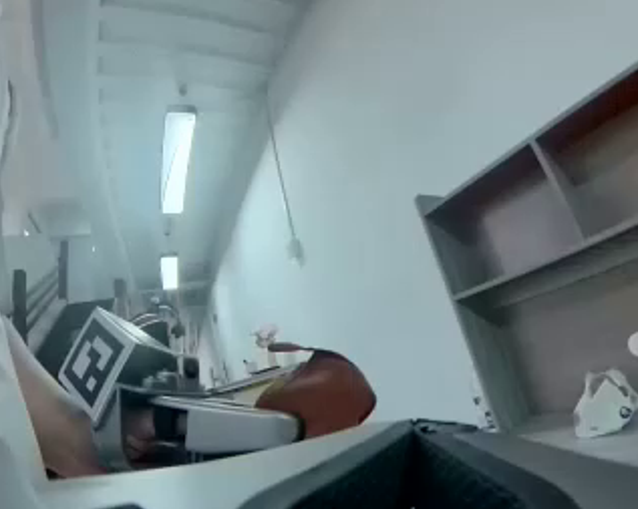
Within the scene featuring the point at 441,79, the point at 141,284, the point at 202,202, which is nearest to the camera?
the point at 441,79

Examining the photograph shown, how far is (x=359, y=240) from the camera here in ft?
3.97

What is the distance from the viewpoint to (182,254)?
172.41 inches

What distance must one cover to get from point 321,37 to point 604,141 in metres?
1.53

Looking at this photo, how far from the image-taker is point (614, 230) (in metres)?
0.32

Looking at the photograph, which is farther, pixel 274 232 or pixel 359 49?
pixel 274 232

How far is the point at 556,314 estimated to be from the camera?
0.51 meters

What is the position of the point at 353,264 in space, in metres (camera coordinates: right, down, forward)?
(0.139, 0.041, 1.261)

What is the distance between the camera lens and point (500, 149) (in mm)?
642

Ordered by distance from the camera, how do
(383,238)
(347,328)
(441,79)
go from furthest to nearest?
1. (347,328)
2. (383,238)
3. (441,79)

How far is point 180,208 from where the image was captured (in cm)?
280.1

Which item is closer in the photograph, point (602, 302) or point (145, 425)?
point (145, 425)

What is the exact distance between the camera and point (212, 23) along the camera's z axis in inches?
65.89

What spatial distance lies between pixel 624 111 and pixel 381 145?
79.2 cm

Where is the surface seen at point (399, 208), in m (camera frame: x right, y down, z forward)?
(0.265, -0.159, 0.993)

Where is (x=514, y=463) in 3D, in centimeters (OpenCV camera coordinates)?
(4.9, 5.8, 6.0)

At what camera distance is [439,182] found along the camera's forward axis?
0.83 metres

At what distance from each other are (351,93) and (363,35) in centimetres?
26.1

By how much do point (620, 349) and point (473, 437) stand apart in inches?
24.42

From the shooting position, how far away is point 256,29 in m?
1.76

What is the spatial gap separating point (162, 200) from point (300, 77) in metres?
1.63

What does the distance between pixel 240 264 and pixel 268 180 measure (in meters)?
1.04

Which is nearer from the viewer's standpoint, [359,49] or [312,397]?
[312,397]
